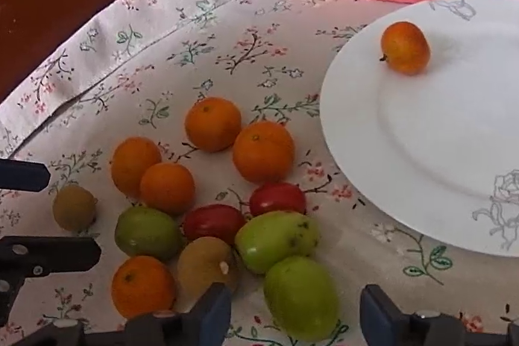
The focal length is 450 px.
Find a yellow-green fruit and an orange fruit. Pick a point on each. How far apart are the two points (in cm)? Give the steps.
Yellow-green fruit: at (76, 205), depth ~ 24.1 cm
Orange fruit: at (263, 151), depth ~ 22.3 cm
Offset across the image ~ 11.5 cm
Depth offset = 24.1 - 22.3 = 1.8 cm
Straight-line distance = sqrt(offset across the image**2 + depth offset**2) = sqrt(11.5**2 + 1.8**2) = 11.6 cm
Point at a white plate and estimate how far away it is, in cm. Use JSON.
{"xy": [504, 151], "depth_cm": 21.0}
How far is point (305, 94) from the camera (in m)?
0.28
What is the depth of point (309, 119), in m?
0.26
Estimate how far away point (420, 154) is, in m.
0.22
